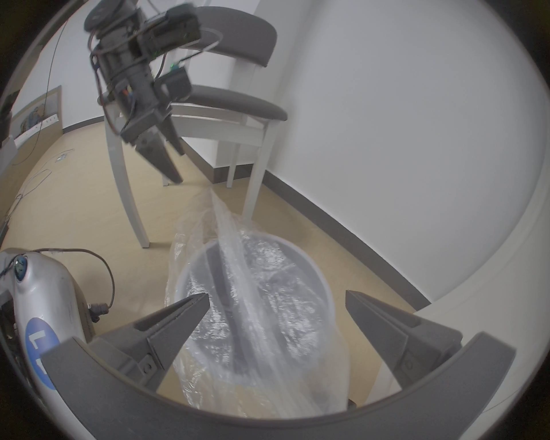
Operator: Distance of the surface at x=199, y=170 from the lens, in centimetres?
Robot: 80.5 cm or so.
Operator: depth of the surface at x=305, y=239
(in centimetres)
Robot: 66.0 cm, roughly.
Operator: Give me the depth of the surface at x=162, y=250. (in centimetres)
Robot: That's 40.5 cm.
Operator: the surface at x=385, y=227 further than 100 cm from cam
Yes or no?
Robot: No.
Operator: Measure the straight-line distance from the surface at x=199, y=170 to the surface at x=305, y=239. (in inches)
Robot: Approximately 28.3 in.
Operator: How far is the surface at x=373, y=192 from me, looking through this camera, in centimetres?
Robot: Approximately 52.9 cm.
